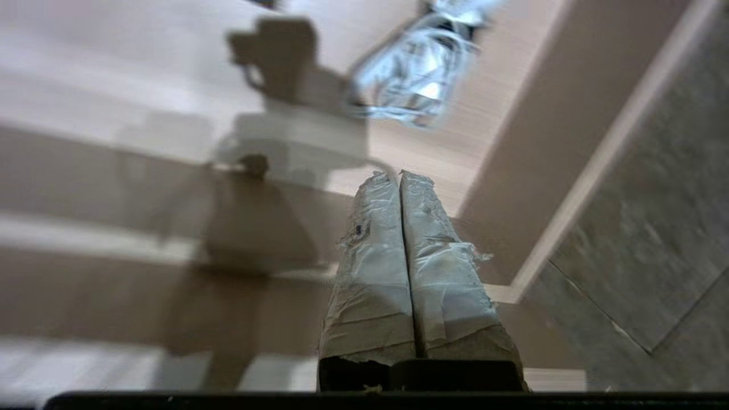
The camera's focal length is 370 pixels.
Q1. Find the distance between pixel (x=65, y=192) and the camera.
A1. 254 millimetres.

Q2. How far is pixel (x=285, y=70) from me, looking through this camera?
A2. 300 millimetres.

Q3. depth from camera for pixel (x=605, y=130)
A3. 268 millimetres.

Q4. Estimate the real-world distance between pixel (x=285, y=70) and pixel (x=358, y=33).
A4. 66 millimetres.

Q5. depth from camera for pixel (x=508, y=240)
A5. 339 millimetres.

